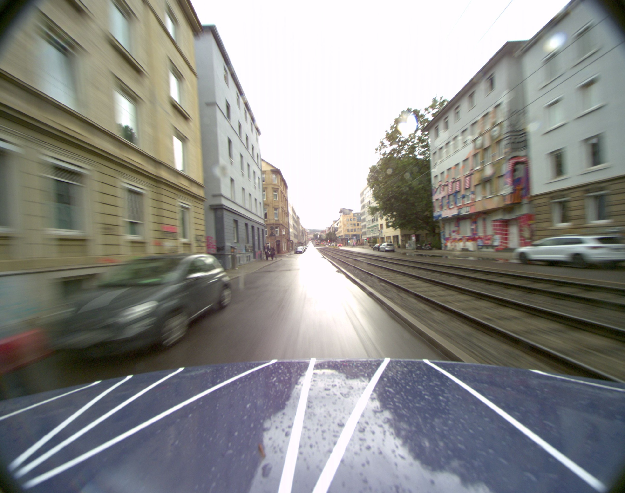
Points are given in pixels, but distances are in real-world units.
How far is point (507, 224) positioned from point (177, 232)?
27.9 meters

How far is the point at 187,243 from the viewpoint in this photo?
11112 millimetres

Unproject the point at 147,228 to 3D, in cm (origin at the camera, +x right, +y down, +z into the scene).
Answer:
(-647, -81, 853)

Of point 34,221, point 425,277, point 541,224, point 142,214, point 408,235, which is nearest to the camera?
point 34,221

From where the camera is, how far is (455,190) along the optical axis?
2645 cm

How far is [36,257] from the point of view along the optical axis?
5024 millimetres

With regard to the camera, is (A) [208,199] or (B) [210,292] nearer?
(B) [210,292]

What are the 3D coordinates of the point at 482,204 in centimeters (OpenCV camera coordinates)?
(1727, -453, 2251)

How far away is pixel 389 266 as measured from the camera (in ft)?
50.6

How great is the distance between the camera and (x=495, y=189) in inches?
819

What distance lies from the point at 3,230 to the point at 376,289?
9.56 metres

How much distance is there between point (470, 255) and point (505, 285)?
16.5 meters

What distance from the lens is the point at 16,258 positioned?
472 cm

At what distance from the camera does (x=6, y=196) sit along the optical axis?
4.70m

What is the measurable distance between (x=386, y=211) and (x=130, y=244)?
38.2 meters

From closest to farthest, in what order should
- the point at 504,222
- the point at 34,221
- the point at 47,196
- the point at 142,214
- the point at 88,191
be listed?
the point at 34,221 → the point at 47,196 → the point at 88,191 → the point at 142,214 → the point at 504,222

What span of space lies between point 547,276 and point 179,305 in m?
12.6

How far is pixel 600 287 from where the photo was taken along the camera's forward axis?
6.24 m

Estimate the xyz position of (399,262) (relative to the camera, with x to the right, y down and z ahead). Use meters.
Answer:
(6.97, 1.12, 17.76)

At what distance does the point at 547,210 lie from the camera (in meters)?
15.3

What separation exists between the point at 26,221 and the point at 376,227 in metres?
68.3

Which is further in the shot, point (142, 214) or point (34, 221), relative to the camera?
point (142, 214)

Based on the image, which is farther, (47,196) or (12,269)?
(47,196)
